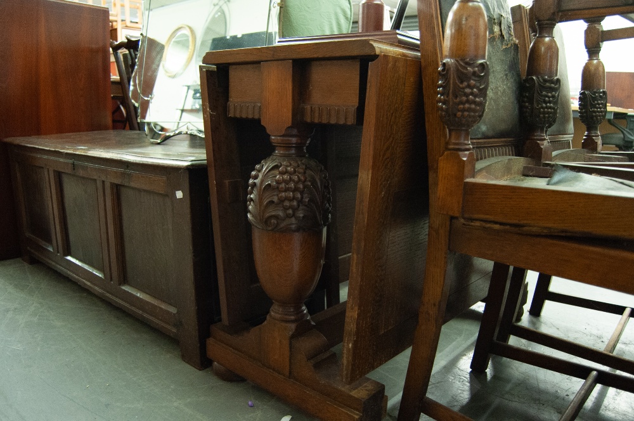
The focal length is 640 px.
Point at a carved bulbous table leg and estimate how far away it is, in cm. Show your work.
Location: (287, 238)
Endpoints: (283, 371), (291, 128)
Size in the image = √((291 − 283)² + (371 − 128)²) = 243 px
Actual size ≈ 48.9 cm
Depth = focal length × actual size / size in the image = 640 × 48.9 / 243 = 128.8 cm
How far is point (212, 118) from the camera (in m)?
1.387
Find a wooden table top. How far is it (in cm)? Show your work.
Location: (322, 48)
Endpoints: (202, 59), (415, 42)
Size in the image = √((415 − 202)² + (59 − 42)²) = 214 px
Actual size ≈ 39.4 cm
Depth = focal length × actual size / size in the image = 640 × 39.4 / 214 = 117.8 cm
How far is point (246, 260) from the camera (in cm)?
151.5
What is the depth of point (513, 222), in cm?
105.2
